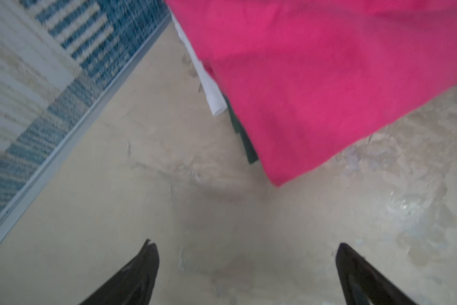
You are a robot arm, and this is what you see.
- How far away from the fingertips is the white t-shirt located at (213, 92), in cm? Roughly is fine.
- 15 centimeters
